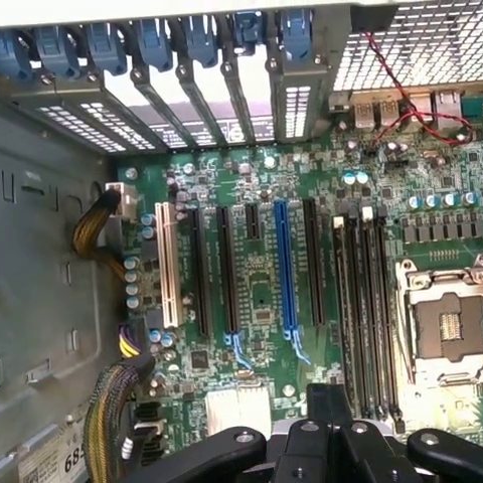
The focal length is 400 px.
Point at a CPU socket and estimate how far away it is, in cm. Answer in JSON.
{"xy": [448, 307], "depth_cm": 28.5}
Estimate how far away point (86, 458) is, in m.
0.200
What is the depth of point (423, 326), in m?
0.284
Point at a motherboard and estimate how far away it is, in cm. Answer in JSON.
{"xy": [331, 261], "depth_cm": 28.6}
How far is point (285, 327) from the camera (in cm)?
27.5
